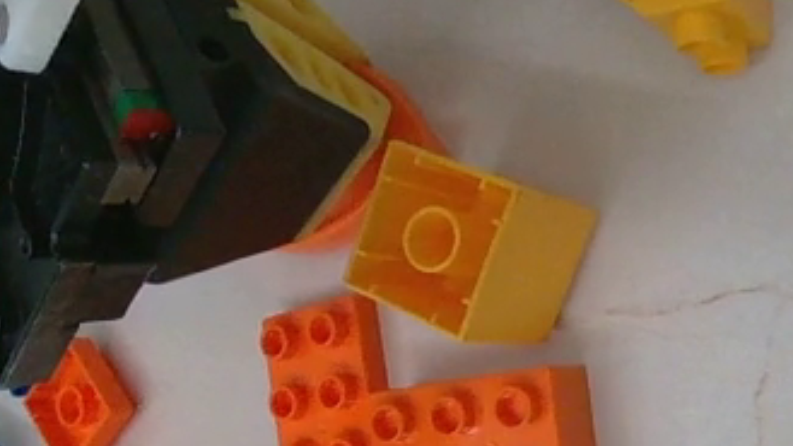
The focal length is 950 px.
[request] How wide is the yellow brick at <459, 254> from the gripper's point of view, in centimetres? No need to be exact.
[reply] 3 cm
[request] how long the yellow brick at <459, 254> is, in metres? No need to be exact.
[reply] 0.05 m
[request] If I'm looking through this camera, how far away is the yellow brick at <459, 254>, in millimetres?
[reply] 184 mm
